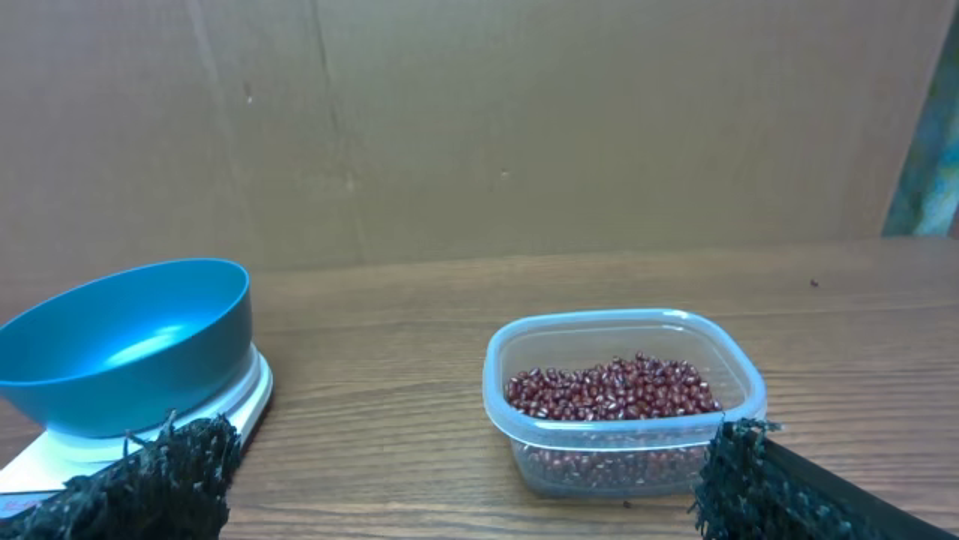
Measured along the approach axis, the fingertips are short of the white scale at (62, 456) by 17.1 centimeters.
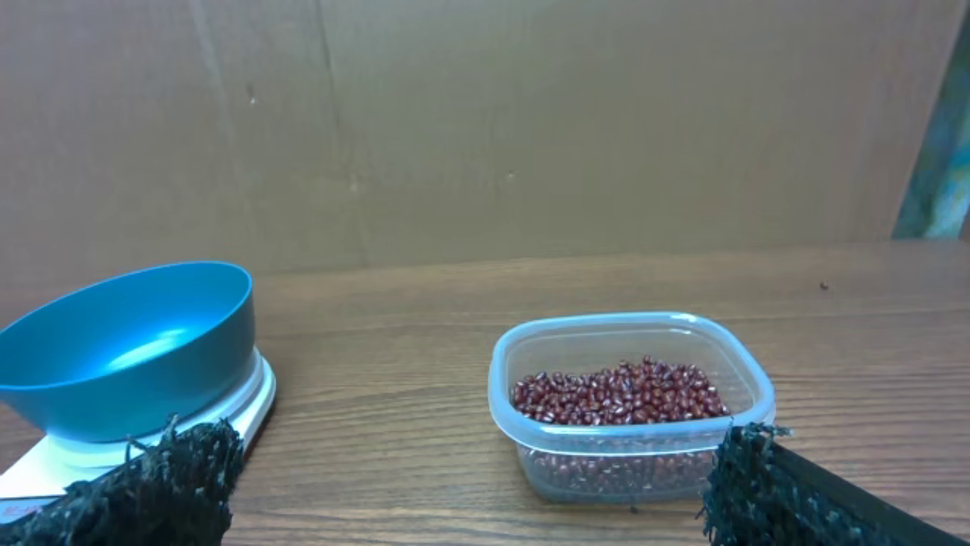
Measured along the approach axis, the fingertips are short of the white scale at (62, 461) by 16.7 centimeters.
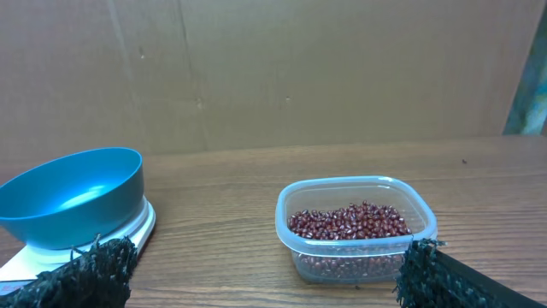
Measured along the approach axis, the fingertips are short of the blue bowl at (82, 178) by 28.9 centimeters.
